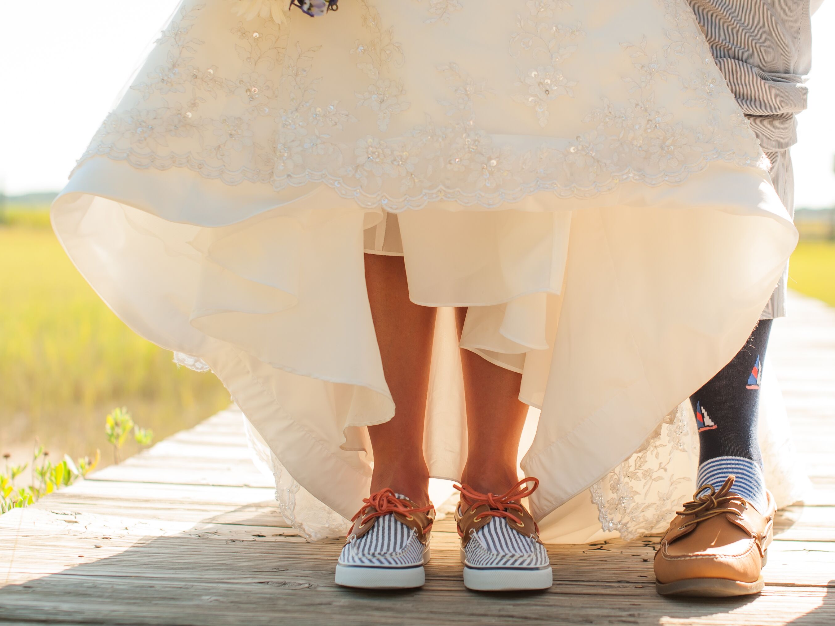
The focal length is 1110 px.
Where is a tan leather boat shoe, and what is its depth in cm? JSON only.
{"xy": [714, 546], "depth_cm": 104.5}
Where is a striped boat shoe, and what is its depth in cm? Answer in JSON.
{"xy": [501, 541], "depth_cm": 105.7}
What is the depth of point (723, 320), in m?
1.096
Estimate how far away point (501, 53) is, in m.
1.070
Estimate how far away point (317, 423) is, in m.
1.170
